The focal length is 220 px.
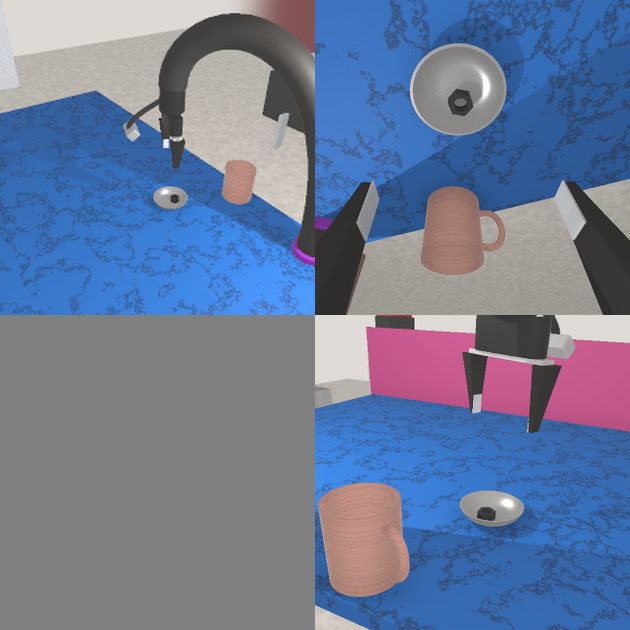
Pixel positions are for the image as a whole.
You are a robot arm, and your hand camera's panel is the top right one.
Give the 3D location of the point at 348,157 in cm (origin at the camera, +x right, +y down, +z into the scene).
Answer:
(-18.4, 0.0, 31.5)

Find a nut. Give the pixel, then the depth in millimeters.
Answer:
[462,108], 264 millimeters

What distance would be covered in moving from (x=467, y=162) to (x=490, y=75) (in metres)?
0.135

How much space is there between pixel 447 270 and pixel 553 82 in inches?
11.94

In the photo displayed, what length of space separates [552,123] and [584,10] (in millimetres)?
123

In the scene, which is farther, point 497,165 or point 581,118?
point 497,165

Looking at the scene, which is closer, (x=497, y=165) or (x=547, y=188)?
(x=497, y=165)

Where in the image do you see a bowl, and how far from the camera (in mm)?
(461, 75), 247 mm

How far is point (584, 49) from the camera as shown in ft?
0.799

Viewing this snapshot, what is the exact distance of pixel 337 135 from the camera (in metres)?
0.291

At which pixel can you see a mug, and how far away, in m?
(456, 229), 0.306 m

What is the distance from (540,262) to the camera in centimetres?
226.2

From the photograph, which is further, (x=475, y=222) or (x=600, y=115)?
(x=475, y=222)

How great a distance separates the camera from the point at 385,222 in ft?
1.381

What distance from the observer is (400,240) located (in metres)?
1.920

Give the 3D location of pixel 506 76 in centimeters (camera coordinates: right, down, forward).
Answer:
(3.8, -9.1, 25.5)

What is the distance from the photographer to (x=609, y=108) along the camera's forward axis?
29.1 cm

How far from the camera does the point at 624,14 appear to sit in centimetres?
22.6

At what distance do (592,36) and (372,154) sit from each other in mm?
301

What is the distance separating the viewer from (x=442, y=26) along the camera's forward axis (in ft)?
0.717
